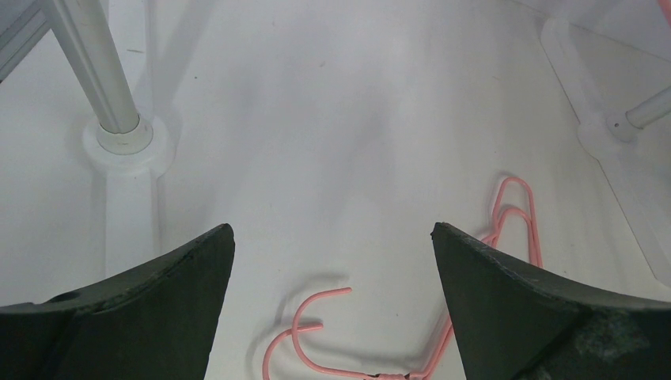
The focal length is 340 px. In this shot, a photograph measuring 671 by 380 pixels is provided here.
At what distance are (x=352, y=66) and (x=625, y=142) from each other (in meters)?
0.33

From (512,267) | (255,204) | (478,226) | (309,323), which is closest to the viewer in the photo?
(512,267)

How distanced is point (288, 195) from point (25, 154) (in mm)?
199

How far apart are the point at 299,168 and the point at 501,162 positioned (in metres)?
0.22

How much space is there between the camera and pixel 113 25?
0.30m

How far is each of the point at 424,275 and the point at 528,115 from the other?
0.26 metres

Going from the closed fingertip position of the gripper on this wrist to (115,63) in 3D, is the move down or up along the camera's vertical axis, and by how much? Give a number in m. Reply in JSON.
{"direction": "up", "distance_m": 0.089}

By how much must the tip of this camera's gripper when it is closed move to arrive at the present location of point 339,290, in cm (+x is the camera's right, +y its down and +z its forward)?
(0.3, 6.0, 11.7)

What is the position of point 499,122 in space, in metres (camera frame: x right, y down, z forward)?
(0.188, -0.080, 0.392)

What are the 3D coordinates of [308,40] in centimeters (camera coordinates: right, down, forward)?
(-3.1, -16.6, 37.4)

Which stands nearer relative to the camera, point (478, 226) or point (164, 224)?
point (164, 224)

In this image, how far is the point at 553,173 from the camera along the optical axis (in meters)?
0.38

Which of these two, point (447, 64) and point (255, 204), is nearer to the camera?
point (255, 204)

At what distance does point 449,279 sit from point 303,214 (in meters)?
0.17

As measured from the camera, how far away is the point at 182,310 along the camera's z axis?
99 mm

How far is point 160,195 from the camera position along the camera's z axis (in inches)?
10.44

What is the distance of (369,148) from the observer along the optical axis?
1.090 feet

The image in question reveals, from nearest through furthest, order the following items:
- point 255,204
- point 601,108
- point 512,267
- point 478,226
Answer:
point 512,267 < point 255,204 < point 478,226 < point 601,108

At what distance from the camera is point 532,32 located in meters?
0.49

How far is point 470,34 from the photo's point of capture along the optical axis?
17.66 inches

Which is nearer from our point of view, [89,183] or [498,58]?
[89,183]

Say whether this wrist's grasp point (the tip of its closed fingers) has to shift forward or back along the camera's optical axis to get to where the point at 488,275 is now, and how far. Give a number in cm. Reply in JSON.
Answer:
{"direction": "back", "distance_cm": 5.3}

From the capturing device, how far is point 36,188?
24.6 centimetres

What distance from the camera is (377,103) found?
0.36 m

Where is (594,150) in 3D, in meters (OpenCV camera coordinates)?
(0.307, -0.049, 0.401)

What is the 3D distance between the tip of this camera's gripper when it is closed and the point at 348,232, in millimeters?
143

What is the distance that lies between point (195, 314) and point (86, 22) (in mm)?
148
